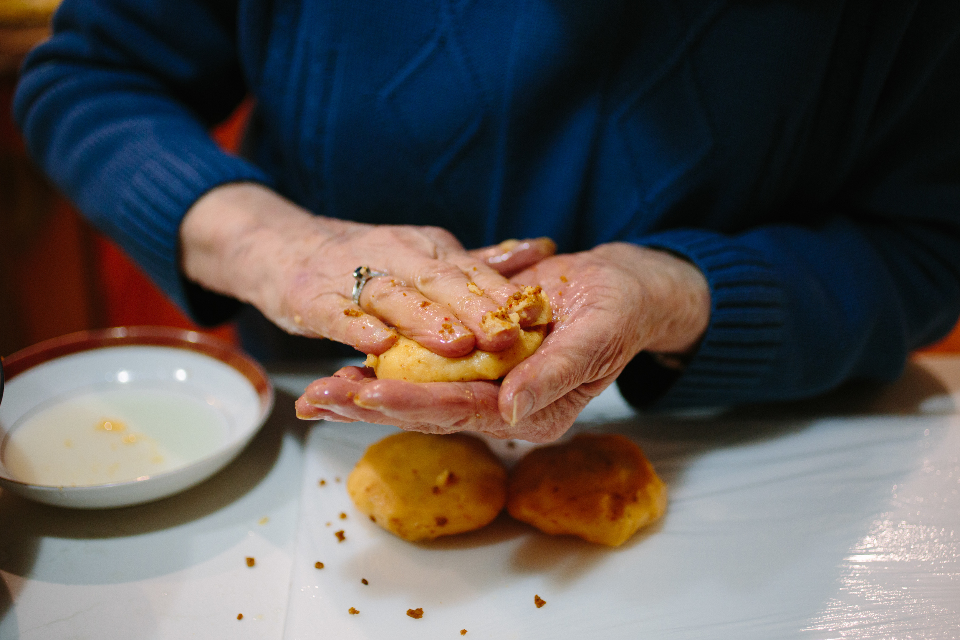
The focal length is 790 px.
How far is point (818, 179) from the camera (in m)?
0.46
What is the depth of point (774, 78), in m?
0.42
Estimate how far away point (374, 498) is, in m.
0.38
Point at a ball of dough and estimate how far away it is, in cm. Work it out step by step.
Pixel: (477, 360)
Endpoints: (381, 379), (552, 316)
Span in pixels = √((552 − 381)² + (379 − 316)²) = 182 px
Real span ≈ 7.8 cm
Distance = focal length × real span / span in pixels = 790 × 7.8 / 182 = 33.9 cm
